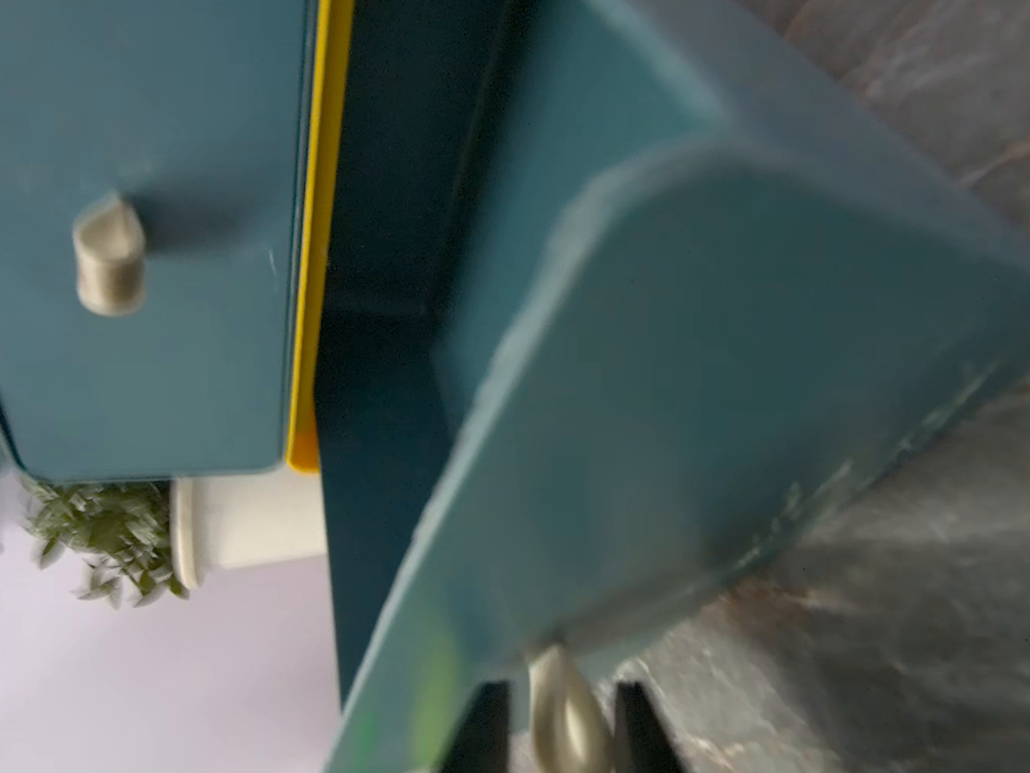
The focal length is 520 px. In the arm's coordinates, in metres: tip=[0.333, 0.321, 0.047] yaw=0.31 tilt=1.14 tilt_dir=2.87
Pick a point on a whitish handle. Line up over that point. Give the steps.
Whitish handle: pixel (109, 228)
Spot straight below the gripper: (557, 717)
Error right in the picture ≈ -0.057 m
Error up in the picture ≈ 0.089 m
Picture right, in the arm's axes = (cos(yaw), sin(yaw)) = (cos(0.31), sin(0.31)) = (0.952, 0.305)
Picture up, in the arm's axes = (-sin(yaw), cos(yaw)) = (-0.305, 0.952)
Move = error right × picture right + error up × picture up = -0.057 × (0.952, 0.305) + 0.089 × (-0.305, 0.952) = (-0.081, 0.067) m
New position = tip + move = (0.333, 0.321) + (-0.081, 0.067) = (0.252, 0.388) m
Distance to move = √((-0.081)² + 0.067²) = 0.105 m
Lined up before moving (within 0.02 m)? 0.105 ≥ 0.02, so no
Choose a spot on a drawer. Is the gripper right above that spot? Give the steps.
Drawer: pixel (57, 89)
Spot straight below the gripper: (557, 717)
Error right in the picture ≈ -0.045 m
Error up in the picture ≈ 0.109 m
Picture right, in the arm's axes = (cos(yaw), sin(yaw)) = (cos(0.31), sin(0.31)) = (0.952, 0.305)
Picture up, in the arm's axes = (-sin(yaw), cos(yaw)) = (-0.305, 0.952)
Move = error right × picture right + error up × picture up = -0.045 × (0.952, 0.305) + 0.109 × (-0.305, 0.952) = (-0.076, 0.090) m
New position = tip + move = (0.333, 0.321) + (-0.076, 0.090) = (0.257, 0.411) m
Distance to move = √((-0.076)² + 0.090²) = 0.118 m
Lined up (within 0.02 m)? 0.118 ≥ 0.02, so no
